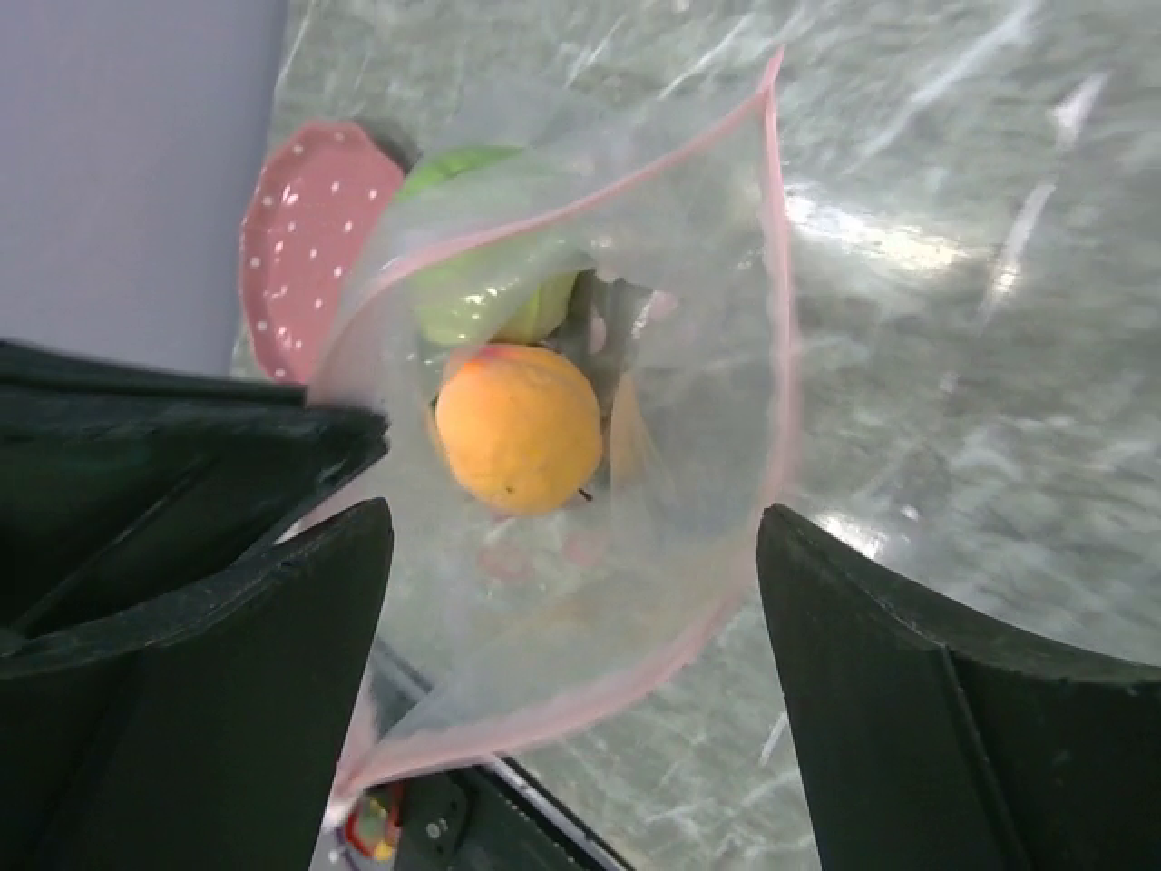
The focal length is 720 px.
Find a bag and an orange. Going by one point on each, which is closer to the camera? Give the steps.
Bag: at (546, 608), depth ~ 41.1 cm
Orange: at (517, 412), depth ~ 31.1 cm
Comparison: 31.1 < 41.1
Answer: orange
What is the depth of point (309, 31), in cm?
49.5
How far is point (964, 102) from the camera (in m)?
0.27
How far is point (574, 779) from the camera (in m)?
0.42
